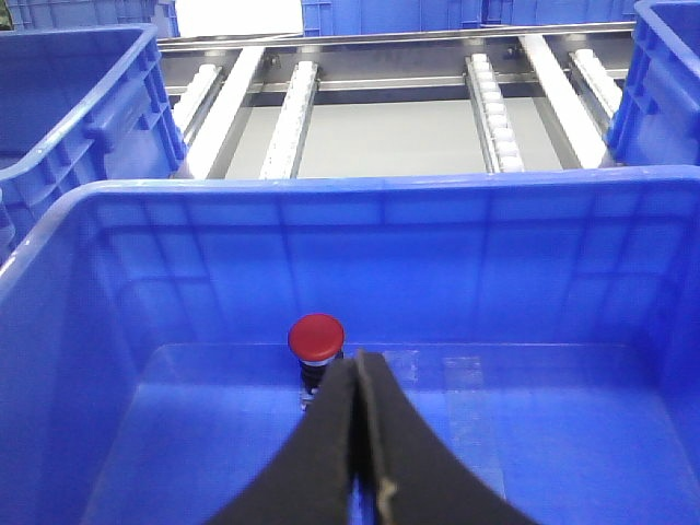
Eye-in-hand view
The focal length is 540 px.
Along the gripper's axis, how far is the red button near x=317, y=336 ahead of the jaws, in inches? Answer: 8.9 in.
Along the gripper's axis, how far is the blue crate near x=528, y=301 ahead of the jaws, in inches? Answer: 10.7 in.
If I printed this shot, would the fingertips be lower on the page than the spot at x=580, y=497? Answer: No.
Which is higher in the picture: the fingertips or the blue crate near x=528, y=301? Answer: The blue crate near x=528, y=301.
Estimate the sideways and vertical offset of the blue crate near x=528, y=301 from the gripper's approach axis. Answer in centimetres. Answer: Right 13.3 cm, down 10.9 cm.
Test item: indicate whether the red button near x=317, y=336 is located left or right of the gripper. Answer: Left.
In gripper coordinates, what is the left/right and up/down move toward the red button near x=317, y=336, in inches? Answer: Left 1.0 in, down 4.5 in.
